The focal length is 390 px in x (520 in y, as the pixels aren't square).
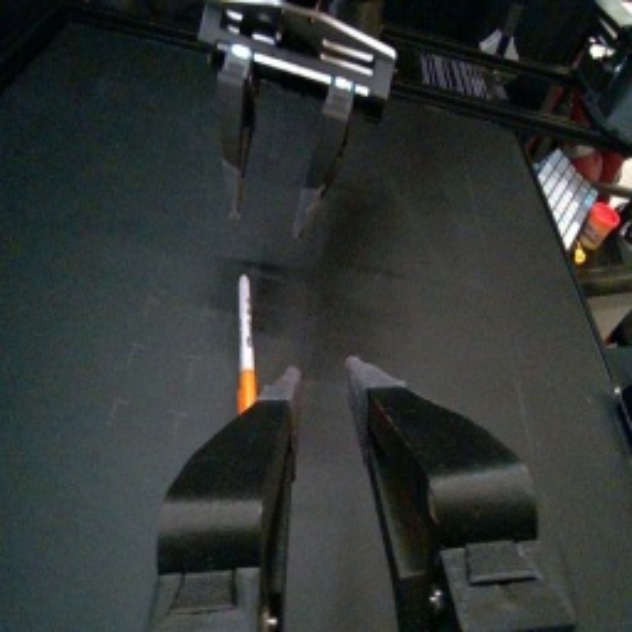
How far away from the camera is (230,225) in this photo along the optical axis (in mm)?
434

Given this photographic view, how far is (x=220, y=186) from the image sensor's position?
46.3cm
